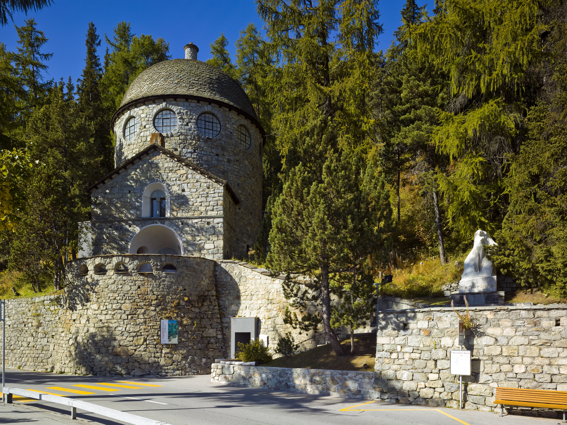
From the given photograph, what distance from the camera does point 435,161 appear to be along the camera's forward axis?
18.1 m

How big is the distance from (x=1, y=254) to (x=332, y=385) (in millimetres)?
20995

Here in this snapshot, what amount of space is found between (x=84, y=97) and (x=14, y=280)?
13.3m

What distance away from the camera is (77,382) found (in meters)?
12.7

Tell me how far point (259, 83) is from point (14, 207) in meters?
9.95

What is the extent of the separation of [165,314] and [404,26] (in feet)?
50.4

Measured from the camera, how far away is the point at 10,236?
1992cm

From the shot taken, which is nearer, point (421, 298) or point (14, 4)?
point (14, 4)

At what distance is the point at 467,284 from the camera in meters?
12.3

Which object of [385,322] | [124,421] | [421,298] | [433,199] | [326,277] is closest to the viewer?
[124,421]

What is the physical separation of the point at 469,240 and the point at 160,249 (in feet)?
47.0

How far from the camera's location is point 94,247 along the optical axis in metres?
18.7

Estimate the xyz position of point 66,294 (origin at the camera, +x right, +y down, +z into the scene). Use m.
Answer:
(-8.57, 3.26, 15.98)

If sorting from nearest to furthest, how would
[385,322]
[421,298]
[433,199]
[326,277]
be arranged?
[385,322]
[326,277]
[421,298]
[433,199]

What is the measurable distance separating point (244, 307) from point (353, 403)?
7781 mm

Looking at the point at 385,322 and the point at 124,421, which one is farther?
the point at 385,322

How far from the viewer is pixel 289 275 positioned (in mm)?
12141

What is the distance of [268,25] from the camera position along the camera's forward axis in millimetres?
15148

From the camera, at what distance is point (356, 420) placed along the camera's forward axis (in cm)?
738

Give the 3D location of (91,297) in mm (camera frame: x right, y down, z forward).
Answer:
(-7183, 3186, 15181)

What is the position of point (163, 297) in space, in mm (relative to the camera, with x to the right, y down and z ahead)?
(-4462, 3163, 15055)

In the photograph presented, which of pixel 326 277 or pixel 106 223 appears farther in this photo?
pixel 106 223

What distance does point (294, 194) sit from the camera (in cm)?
1148
